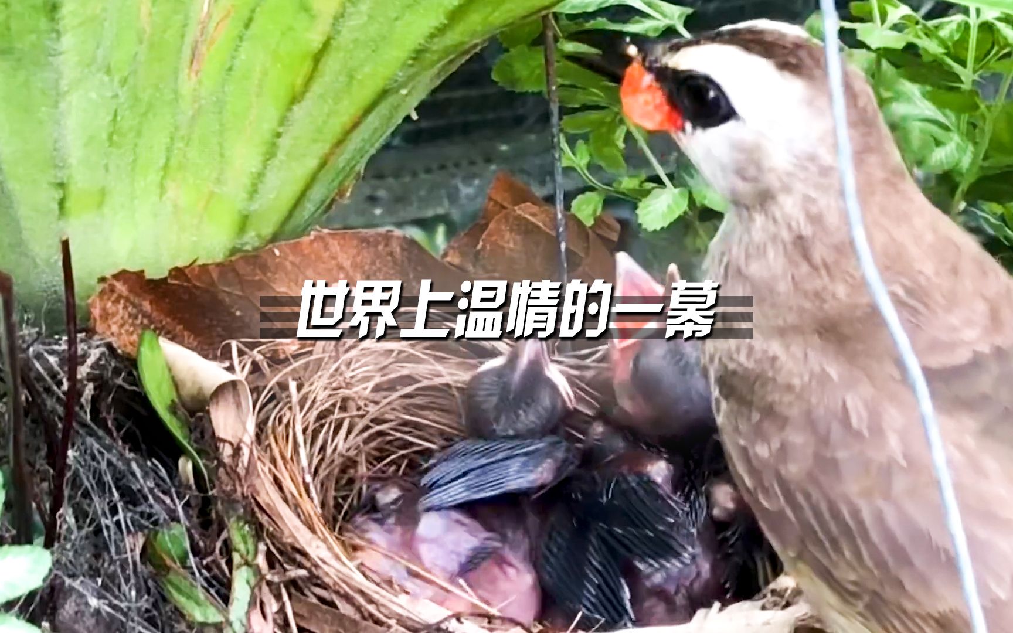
From where this photo was taken, how far away is the nestling @ column 451, row 552?
Answer: 31 centimetres
From where this photo was taken, how far away is the spot at pixel column 156, row 290?
Answer: 31 centimetres
What's the distance from my viewpoint to the dry brown leaf @ column 253, row 278?
Answer: 32 centimetres
From the camera, how far is the spot at pixel column 108, row 2?
Answer: 28 centimetres
How far from the camera would you say the spot at pixel column 1008, row 481 is?
Answer: 28 centimetres
What's the depth to the spot at pixel column 257, row 259?
Answer: 32 centimetres
Give the 3D distance separating the nestling @ column 451, row 552 and the dry brown leaf @ column 253, row 278.
Answer: 7 centimetres
